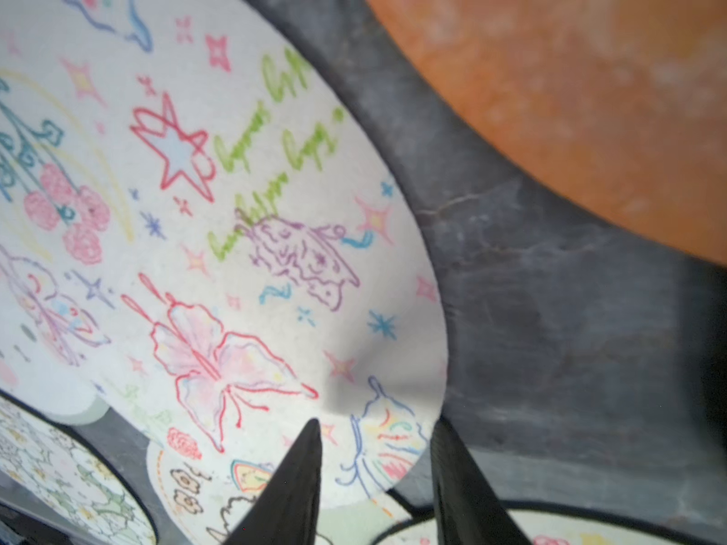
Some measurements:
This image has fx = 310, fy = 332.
Input: From fingertips to the butterfly coaster seen at (220, 235), what's the distance?
Output: 2.9 in
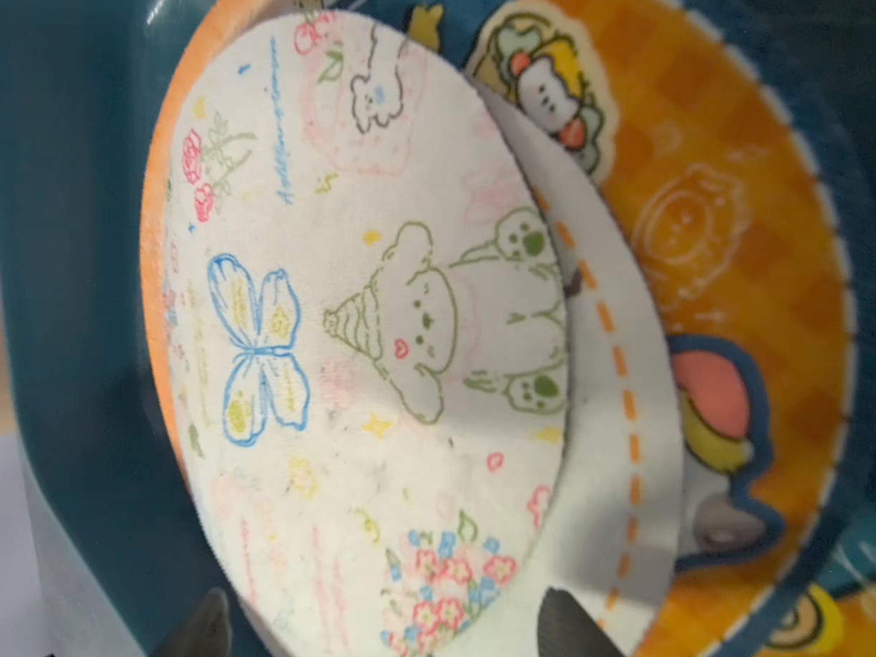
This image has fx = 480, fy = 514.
Input: From fingertips to the butterfly coaster seen at (360, 318), what's the distance?
Output: 2.5 in
